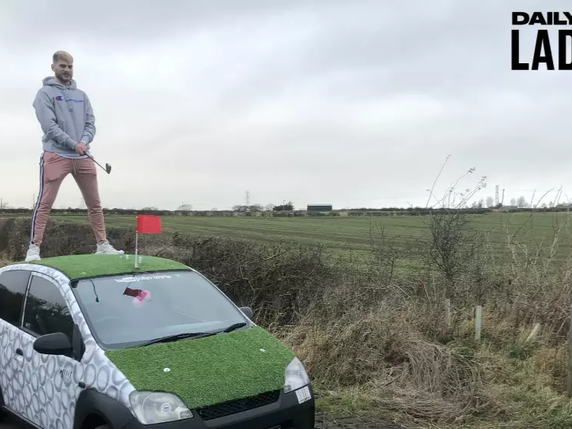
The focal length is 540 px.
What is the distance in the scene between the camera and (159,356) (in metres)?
4.01

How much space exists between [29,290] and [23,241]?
18.6 metres

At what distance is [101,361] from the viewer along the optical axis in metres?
3.92

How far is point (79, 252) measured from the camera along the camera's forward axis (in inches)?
689

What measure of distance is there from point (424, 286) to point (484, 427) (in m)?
4.23

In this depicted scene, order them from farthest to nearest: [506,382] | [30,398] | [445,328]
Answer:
1. [445,328]
2. [506,382]
3. [30,398]

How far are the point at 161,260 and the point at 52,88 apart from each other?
3.62 m

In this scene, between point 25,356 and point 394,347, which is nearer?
point 25,356

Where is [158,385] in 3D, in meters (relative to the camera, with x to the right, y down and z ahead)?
(-0.85, 1.15, 3.66)

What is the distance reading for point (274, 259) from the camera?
10069 millimetres

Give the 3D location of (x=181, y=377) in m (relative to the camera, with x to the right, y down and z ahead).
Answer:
(-0.72, 1.13, 3.78)

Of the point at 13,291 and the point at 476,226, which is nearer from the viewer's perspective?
the point at 13,291

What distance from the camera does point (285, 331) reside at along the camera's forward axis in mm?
8870

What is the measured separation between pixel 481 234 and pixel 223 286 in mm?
5007

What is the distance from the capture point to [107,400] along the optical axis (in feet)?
12.2

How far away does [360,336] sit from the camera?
7217 millimetres

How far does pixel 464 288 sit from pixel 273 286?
3500 mm

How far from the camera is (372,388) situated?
20.8 feet

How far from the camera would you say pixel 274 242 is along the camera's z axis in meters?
10.8

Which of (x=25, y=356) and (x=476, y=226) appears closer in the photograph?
(x=25, y=356)

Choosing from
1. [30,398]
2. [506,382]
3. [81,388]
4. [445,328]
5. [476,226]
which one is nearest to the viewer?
[81,388]

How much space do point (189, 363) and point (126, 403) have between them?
533 mm

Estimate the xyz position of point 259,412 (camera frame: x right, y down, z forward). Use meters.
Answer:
(-0.19, 1.41, 3.84)
